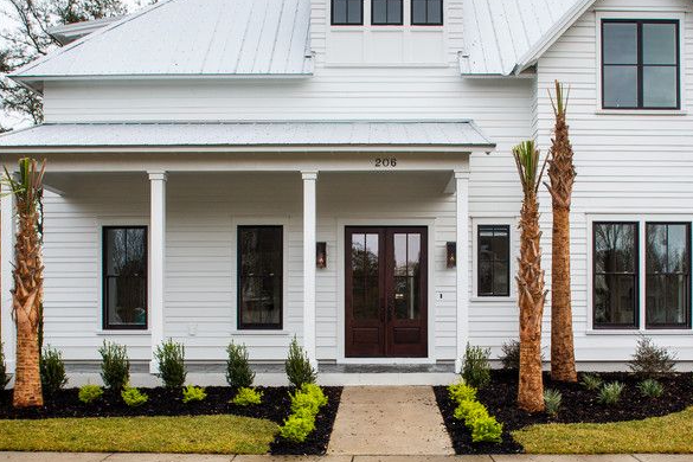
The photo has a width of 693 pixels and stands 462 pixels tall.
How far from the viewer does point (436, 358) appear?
1447cm

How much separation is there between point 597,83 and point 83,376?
10535 millimetres

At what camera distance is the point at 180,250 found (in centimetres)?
1493

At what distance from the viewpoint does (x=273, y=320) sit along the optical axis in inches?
584

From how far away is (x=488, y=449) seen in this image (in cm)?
914

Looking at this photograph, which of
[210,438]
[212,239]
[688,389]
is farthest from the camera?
[212,239]

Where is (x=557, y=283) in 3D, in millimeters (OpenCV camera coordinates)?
(3524, 874, 12649)

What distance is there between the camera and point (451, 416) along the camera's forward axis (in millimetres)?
10703

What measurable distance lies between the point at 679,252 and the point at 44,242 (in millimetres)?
12166

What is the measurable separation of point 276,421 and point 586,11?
9.13 metres

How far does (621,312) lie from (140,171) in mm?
9110

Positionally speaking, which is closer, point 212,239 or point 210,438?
point 210,438

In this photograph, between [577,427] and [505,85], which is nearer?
[577,427]

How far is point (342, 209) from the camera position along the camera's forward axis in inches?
578

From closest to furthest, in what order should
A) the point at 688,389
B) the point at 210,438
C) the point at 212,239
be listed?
the point at 210,438
the point at 688,389
the point at 212,239

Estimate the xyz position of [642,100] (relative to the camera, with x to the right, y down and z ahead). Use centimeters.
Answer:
(555, -245, 1392)

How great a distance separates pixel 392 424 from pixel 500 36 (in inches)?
340

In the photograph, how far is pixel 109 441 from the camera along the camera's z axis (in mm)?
9548

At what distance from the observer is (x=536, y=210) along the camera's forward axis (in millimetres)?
11089

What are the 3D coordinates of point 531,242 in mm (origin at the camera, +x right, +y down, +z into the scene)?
(2682, 159, 10966)

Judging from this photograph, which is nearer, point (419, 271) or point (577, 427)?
point (577, 427)

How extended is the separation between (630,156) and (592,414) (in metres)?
5.36

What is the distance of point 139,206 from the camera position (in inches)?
592
